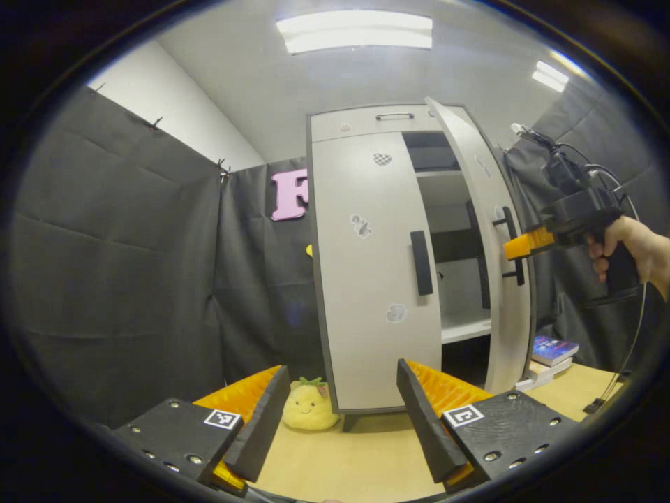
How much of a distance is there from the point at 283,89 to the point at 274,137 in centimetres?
88.4

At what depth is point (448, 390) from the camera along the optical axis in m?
0.089

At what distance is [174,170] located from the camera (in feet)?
2.824

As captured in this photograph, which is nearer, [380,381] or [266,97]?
[380,381]

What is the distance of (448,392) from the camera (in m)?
0.087

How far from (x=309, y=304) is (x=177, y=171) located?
1074mm

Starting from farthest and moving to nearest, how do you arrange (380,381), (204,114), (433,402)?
(204,114), (380,381), (433,402)

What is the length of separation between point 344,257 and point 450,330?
373 millimetres

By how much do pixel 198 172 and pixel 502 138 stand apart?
120.89 inches

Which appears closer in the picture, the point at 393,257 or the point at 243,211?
the point at 393,257

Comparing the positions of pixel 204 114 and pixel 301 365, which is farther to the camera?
pixel 204 114

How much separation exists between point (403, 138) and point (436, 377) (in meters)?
0.659

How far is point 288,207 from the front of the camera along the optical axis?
1220mm

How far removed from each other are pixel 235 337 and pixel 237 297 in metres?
0.258

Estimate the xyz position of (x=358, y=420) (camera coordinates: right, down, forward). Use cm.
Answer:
(6.8, 58.7, 49.3)

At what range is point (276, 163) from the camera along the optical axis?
1.296 m

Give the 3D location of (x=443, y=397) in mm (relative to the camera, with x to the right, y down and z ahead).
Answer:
(57, 88, 84)

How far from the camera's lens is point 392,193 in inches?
20.86

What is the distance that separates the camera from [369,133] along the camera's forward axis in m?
0.583

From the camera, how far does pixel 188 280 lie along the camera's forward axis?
90.0 cm

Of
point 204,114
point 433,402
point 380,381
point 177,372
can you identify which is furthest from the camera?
point 204,114

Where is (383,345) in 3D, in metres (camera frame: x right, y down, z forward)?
(0.113, 0.250, 0.472)

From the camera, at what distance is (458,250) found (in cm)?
71.1
